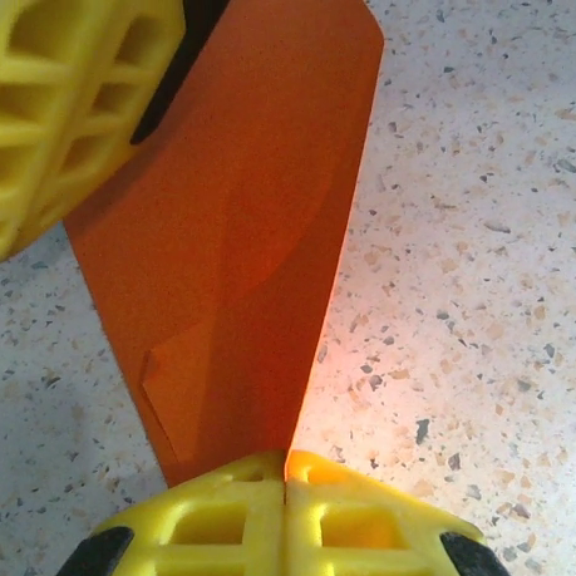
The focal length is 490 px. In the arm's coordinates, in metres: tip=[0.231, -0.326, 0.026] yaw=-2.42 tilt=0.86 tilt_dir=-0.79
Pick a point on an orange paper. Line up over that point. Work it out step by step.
Orange paper: at (207, 245)
Spot straight below the gripper: (290, 482)
Gap right in the image ≈ -0.017 m
Gap up in the image ≈ 0.050 m
Image right, in the arm's axes = (cos(yaw), sin(yaw)) = (cos(-2.42), sin(-2.42)) = (-0.751, -0.661)
Image up, in the arm's axes = (-sin(yaw), cos(yaw)) = (0.661, -0.751)
Move = gap right × image right + gap up × image up = -0.017 × (-0.751, -0.661) + 0.050 × (0.661, -0.751) = (0.046, -0.026) m
New position = tip + move = (0.231, -0.326) + (0.046, -0.026) = (0.277, -0.352) m
Length of the move = √(0.046² + (-0.026)²) = 0.053 m
Lined up to begin with (within 0.02 m)? 0.053 ≥ 0.02, so no
